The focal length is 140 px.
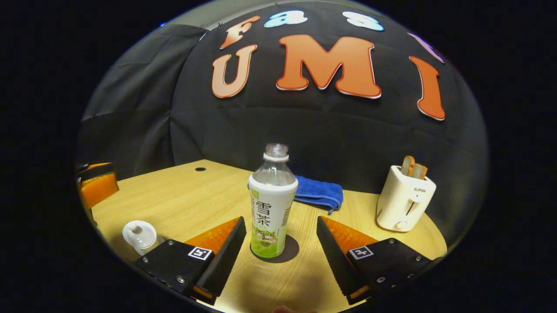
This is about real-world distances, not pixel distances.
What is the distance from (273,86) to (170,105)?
2.278ft

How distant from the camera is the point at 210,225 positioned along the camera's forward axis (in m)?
0.23

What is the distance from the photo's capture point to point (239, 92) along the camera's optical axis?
0.49 meters

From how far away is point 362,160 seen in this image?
1.310ft

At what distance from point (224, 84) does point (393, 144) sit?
2.337 ft

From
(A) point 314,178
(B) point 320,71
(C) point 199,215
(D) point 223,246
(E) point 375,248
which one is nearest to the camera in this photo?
(E) point 375,248

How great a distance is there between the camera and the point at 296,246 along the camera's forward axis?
0.633ft

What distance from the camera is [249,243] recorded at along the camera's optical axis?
195mm

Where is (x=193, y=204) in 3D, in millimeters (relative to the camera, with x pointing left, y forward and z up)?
(213, 283, -125)

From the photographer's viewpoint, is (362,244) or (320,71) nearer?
(362,244)

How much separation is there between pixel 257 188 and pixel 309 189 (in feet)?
0.91

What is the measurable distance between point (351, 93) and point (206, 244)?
48.0cm

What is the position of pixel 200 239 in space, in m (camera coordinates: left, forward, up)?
(0.066, 0.085, -0.076)

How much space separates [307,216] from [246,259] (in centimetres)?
17.7

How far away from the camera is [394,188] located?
0.24 meters

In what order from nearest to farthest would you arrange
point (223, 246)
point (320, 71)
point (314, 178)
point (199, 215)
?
1. point (223, 246)
2. point (199, 215)
3. point (320, 71)
4. point (314, 178)

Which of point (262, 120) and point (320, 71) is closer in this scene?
point (320, 71)

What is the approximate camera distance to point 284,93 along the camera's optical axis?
1.397ft

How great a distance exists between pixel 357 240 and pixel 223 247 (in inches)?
4.21

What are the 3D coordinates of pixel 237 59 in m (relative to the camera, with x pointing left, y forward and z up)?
(0.186, 0.447, 0.507)

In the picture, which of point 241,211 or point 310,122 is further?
point 310,122

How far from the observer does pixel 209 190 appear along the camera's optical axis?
1.219 ft

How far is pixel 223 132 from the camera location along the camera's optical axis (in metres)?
0.58
